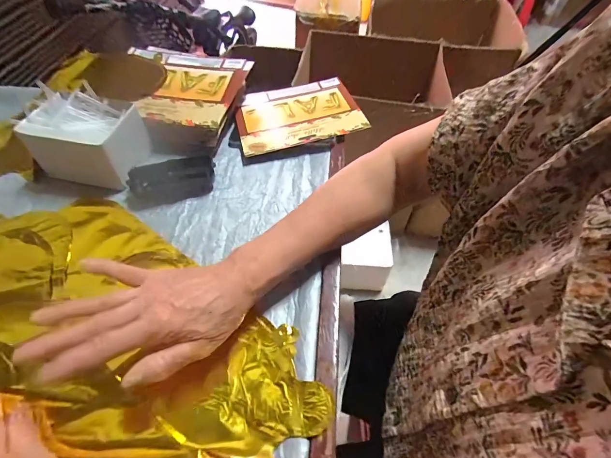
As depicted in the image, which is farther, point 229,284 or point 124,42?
point 124,42

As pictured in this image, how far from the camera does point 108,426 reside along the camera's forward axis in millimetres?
291

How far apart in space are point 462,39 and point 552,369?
1783 millimetres

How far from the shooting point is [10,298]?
0.364 metres

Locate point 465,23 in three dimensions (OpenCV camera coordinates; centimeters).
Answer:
(73.6, -94.7, 152.8)

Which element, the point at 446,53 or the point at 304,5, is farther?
the point at 304,5

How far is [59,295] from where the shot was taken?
369mm

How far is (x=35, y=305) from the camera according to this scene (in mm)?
357

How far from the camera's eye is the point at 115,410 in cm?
30.0

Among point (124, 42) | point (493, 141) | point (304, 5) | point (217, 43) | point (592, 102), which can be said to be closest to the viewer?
point (592, 102)

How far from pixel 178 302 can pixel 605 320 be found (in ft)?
0.928

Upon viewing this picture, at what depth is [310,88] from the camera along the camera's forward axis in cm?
59.0

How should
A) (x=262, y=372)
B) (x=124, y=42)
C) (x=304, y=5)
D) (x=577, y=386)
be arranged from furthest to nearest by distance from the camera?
(x=304, y=5) → (x=124, y=42) → (x=262, y=372) → (x=577, y=386)

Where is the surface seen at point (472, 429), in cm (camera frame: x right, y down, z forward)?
(10.9, 13.1, 21.6)

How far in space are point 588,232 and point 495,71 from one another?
3.955 ft

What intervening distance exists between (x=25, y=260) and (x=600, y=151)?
549 mm

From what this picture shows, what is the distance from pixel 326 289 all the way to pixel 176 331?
0.156 metres

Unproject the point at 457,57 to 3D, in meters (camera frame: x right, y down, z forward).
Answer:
(0.497, -0.563, 1.088)

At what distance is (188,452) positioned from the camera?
0.272 meters

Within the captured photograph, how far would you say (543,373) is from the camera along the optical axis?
0.609 feet

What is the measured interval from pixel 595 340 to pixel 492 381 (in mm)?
71

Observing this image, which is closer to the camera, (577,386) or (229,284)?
(577,386)

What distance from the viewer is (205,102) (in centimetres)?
49.5
